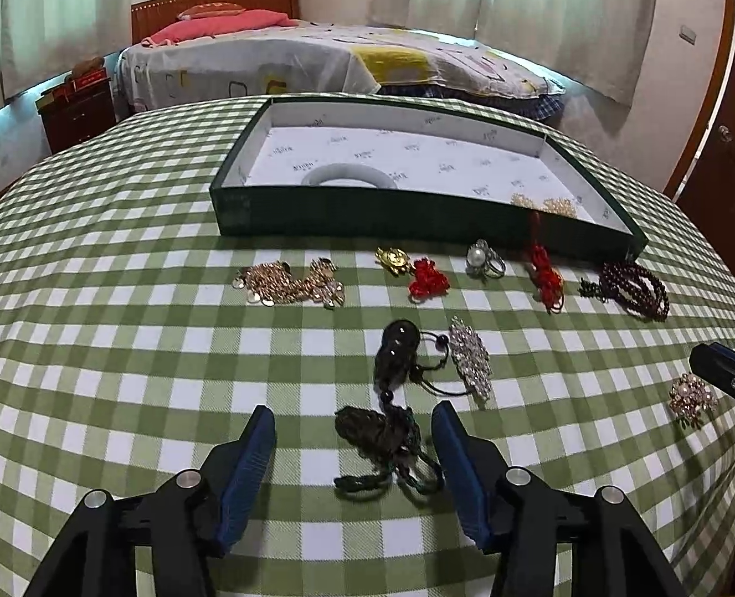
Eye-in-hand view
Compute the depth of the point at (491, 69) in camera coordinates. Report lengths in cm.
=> 99.6
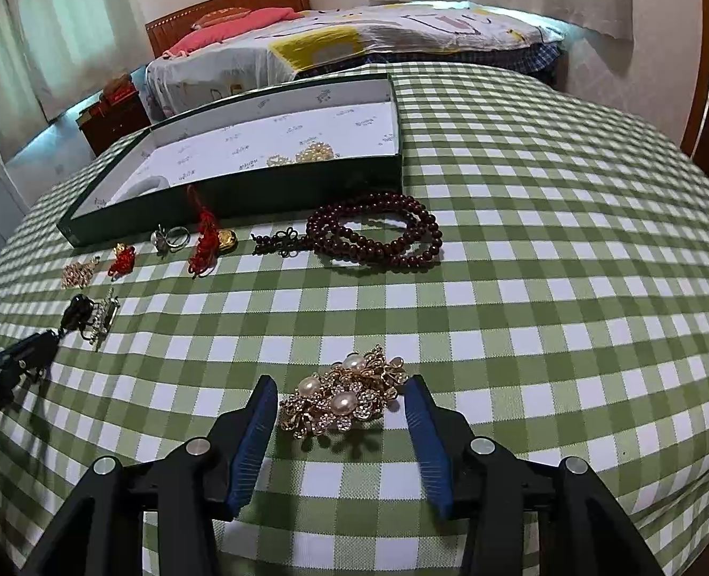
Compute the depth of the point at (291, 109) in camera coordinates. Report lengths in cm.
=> 34.5
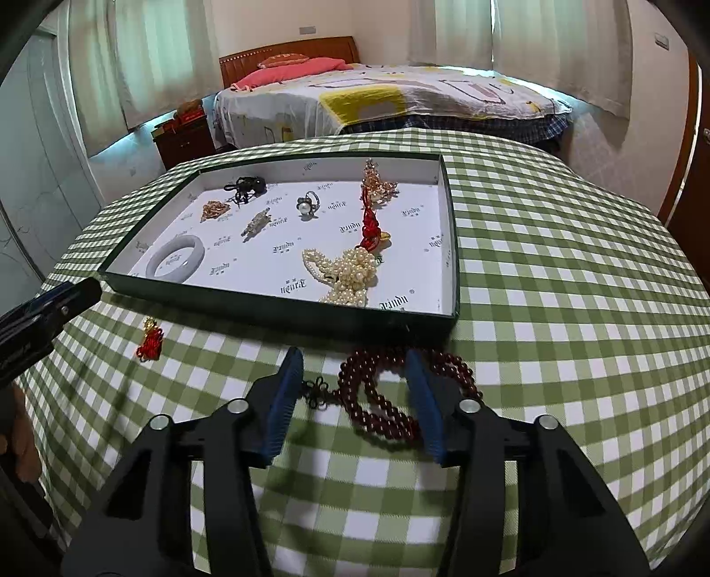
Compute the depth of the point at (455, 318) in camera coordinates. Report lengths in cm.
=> 12.5
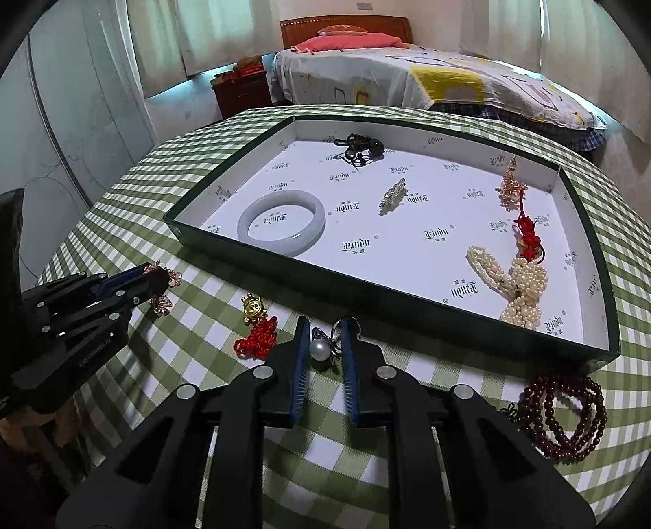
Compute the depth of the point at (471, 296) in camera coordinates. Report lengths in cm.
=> 13.4
